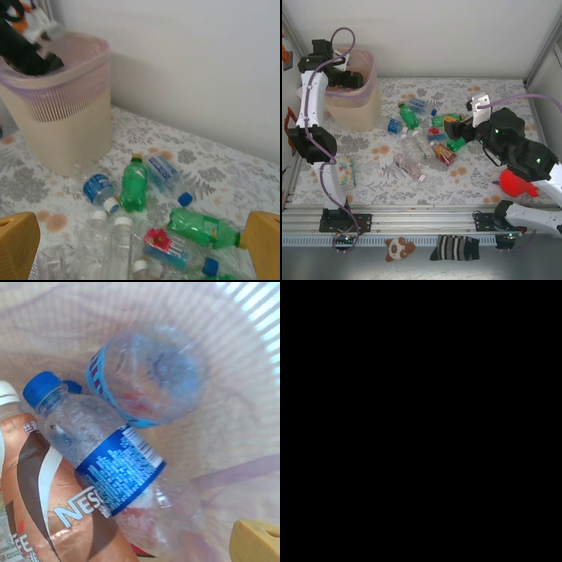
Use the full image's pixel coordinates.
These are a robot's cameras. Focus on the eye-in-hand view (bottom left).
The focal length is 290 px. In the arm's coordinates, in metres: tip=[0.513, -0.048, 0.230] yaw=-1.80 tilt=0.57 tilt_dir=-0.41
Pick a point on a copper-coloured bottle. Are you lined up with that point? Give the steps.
Copper-coloured bottle: at (66, 524)
Spot straight below the gripper: (98, 503)
Gap right in the picture ≈ -0.017 m
Gap up in the picture ≈ -0.009 m
Picture right, in the arm's axes = (cos(yaw), sin(yaw)) = (cos(-1.80), sin(-1.80)) = (-0.227, -0.974)
Picture up, in the arm's axes = (-sin(yaw), cos(yaw)) = (0.974, -0.227)
Move = gap right × picture right + gap up × picture up = -0.017 × (-0.227, -0.974) + (-0.009) × (0.974, -0.227) = (-0.005, 0.019) m
New position = tip + move = (0.513, -0.048) + (-0.005, 0.019) = (0.508, -0.029) m
Distance to move = √((-0.005)² + 0.019²) = 0.01965 m
Lined up (within 0.02 m)? 0.01965 < 0.02, so yes
